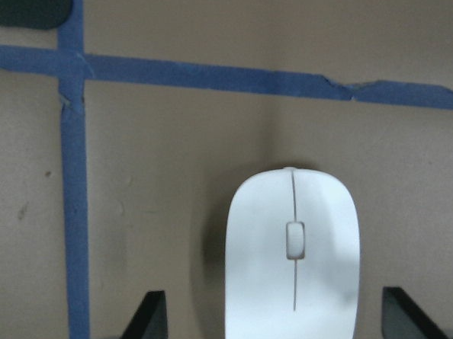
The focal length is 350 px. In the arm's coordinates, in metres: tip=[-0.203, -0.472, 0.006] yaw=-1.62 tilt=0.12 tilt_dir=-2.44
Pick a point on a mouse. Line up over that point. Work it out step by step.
Mouse: pixel (292, 235)
Going straight down, the gripper lands at: (271, 296)
Gap right in the image ≈ 0.007 m
Gap up in the image ≈ 0.032 m
Image right, in the arm's axes = (cos(yaw), sin(yaw)) = (cos(-1.62), sin(-1.62)) = (-0.049, -0.999)
Image up, in the arm's axes = (-sin(yaw), cos(yaw)) = (0.999, -0.049)
Move = gap right * image right + gap up * image up = 0.007 * (-0.049, -0.999) + 0.032 * (0.999, -0.049) = (0.032, -0.009) m
Target = tip + move = (-0.203, -0.472) + (0.032, -0.009) = (-0.171, -0.481) m
Distance to move = sqrt(0.032^2 + (-0.009)^2) = 0.033 m
Already lined up (within 0.02 m)? 0.033 >= 0.02, so no
